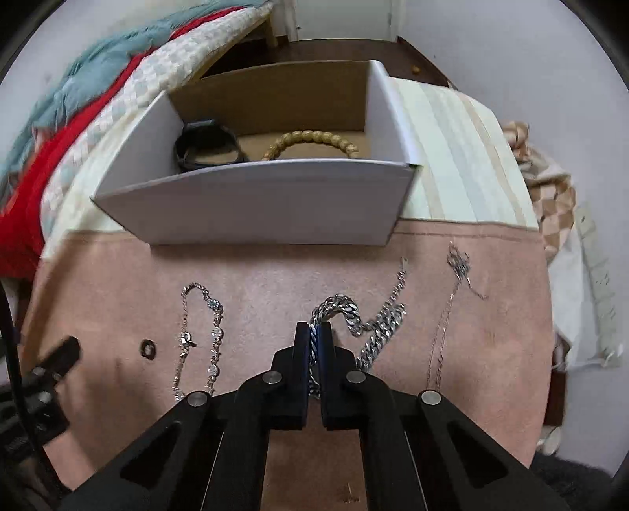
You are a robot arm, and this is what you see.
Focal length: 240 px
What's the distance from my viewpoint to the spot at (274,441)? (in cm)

In camera coordinates, the spot at (274,441) has a depth of 10.7 cm.

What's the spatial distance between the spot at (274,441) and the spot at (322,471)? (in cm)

The segment joining the spot at (274,441) and the spot at (322,471) has a length of 3.3 cm.

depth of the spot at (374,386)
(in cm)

From the viewpoint of this photo, the spot at (374,386) is 7.1 cm away.

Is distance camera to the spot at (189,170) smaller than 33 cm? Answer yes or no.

Yes.

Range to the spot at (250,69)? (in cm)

The image puts the spot at (250,69) at a depth of 13.3 cm.

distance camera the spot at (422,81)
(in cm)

The distance from the camera to the spot at (422,81) comes out to 99.5 cm.

